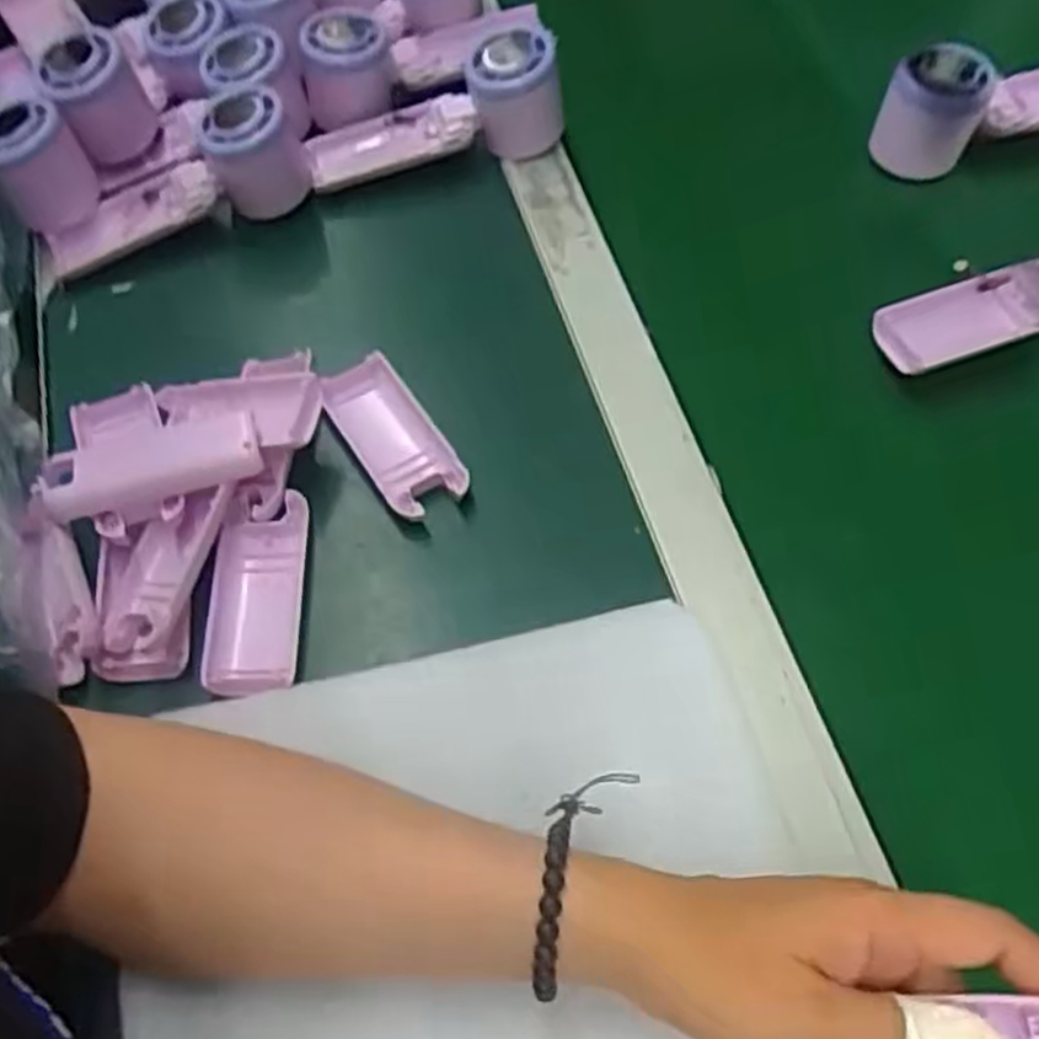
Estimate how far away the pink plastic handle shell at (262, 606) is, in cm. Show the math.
Edges: (287, 489), (269, 691)
True size: about 9.9 cm
Size in the image = sqrt((287 - 269)^2 + (691 - 489)^2) = 203 px
Focal length: about 940 px
Distance = focal length * true size / size in the image = 940 * 9.9 / 203 = 45.8 cm
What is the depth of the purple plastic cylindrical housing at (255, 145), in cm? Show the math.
Edges: (225, 93), (285, 217)
True size: about 8.4 cm
Size in the image = sqrt((285 - 225)^2 + (217 - 93)^2) = 138 px
Distance = focal length * true size / size in the image = 940 * 8.4 / 138 = 57.2 cm
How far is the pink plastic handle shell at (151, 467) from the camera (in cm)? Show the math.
Edges: (42, 504), (256, 437)
True size: about 11.1 cm
Size in the image = sqrt((256 - 42)^2 + (504 - 437)^2) = 224 px
Distance = focal length * true size / size in the image = 940 * 11.1 / 224 = 46.6 cm
